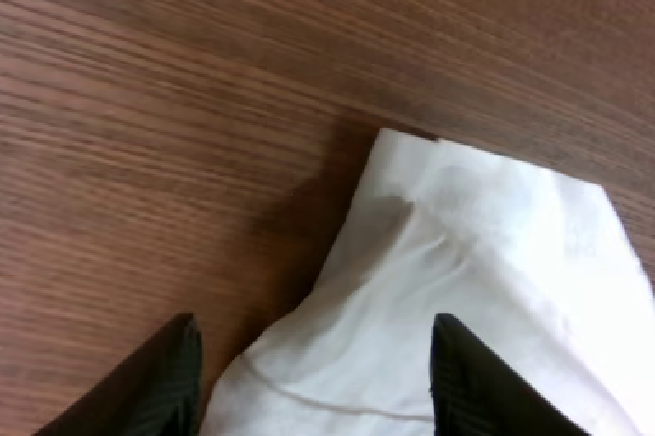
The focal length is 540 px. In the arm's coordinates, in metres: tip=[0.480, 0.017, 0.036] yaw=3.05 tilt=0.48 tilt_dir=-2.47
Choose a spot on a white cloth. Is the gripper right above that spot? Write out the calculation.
White cloth: at (481, 239)
Spot straight below the gripper: (250, 256)
Gap right in the image ~ 0.069 m
Gap up in the image ~ -0.001 m
Image right, in the arm's axes = (cos(yaw), sin(yaw)) = (cos(3.05), sin(3.05)) = (-0.996, 0.091)
Image up, in the arm's axes = (-sin(yaw), cos(yaw)) = (-0.091, -0.996)
Move = gap right * image right + gap up * image up = 0.069 * (-0.996, 0.091) + (-0.001) * (-0.091, -0.996) = (-0.069, 0.007) m
New position = tip + move = (0.480, 0.017) + (-0.069, 0.007) = (0.411, 0.024) m
Distance to move = sqrt((-0.069)**2 + 0.007**2) = 0.069 m
Lined up (within 0.02 m)? 0.069 >= 0.02, so no
